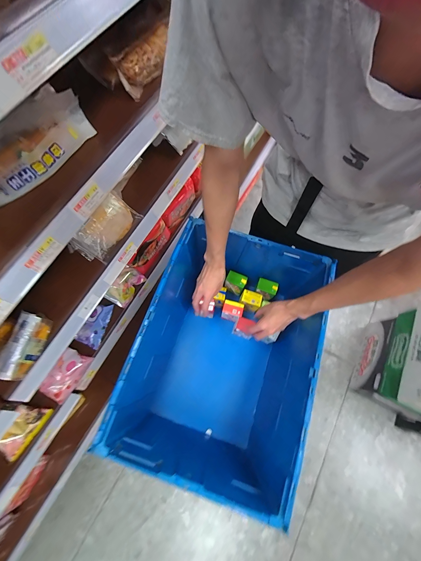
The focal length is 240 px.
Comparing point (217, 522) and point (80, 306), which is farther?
point (217, 522)

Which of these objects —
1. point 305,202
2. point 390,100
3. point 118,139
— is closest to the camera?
point 390,100

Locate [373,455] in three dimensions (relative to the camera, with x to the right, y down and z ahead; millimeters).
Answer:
(720, 773, 1060)

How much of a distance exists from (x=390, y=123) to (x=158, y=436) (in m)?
0.80

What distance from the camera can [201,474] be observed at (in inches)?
25.07

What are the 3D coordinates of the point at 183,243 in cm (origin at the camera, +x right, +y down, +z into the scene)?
(-7.1, -9.7, 62.7)

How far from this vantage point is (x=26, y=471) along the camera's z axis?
693 millimetres

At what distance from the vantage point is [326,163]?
338 millimetres

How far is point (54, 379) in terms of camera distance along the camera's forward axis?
73.0 centimetres

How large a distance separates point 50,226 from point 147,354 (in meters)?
0.36

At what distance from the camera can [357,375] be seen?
1116 mm

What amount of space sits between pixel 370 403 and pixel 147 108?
146.6 cm

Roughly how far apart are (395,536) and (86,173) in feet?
5.49

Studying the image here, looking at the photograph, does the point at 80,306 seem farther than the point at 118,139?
Yes

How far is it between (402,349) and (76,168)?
1.20m

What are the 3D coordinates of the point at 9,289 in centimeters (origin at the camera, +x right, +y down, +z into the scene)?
(-32.5, 1.5, 38.8)

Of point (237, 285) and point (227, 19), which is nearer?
point (227, 19)

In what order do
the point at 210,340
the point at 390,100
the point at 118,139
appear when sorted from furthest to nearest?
the point at 210,340
the point at 118,139
the point at 390,100

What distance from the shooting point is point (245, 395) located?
0.79 metres

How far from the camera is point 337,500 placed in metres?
1.02

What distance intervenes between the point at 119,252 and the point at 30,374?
34.0cm

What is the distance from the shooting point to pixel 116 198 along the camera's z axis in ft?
1.97

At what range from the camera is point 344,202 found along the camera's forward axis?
1.623ft
